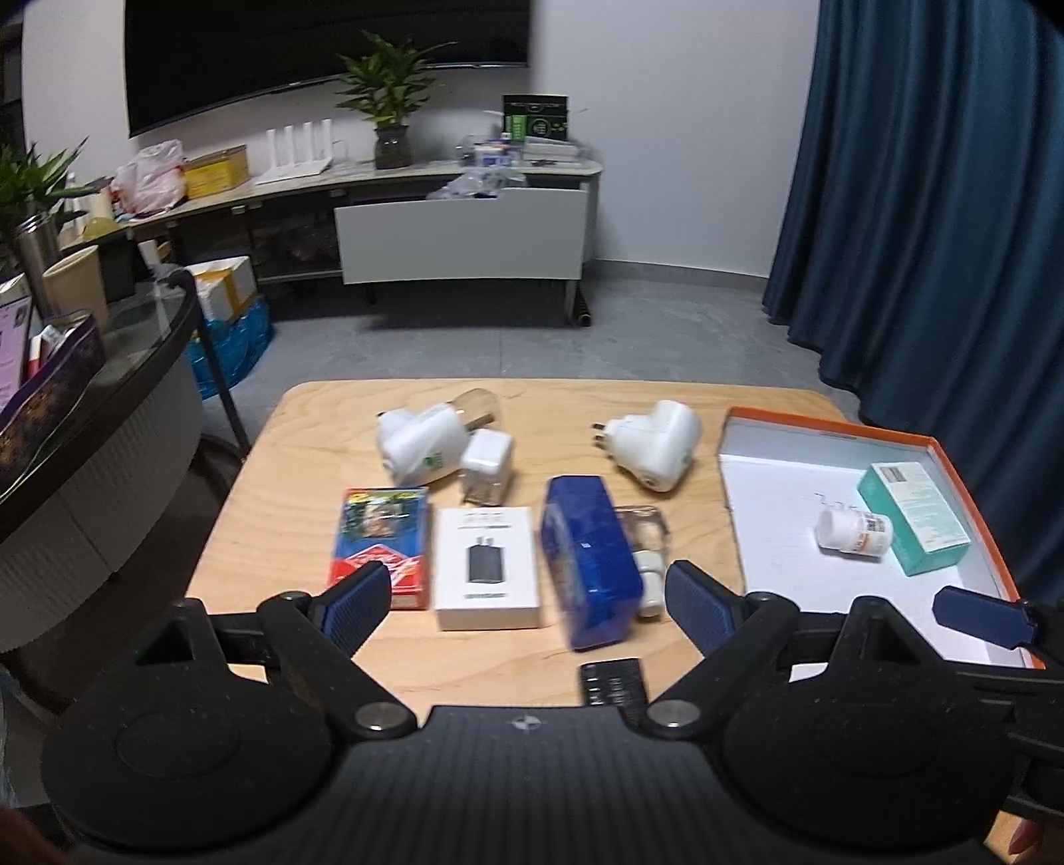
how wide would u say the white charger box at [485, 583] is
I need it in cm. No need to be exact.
6 centimeters
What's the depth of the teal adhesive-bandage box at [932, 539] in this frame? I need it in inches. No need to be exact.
11 inches
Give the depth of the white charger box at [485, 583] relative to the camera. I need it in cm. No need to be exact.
26 centimeters
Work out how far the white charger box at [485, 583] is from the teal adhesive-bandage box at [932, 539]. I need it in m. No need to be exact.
0.32 meters
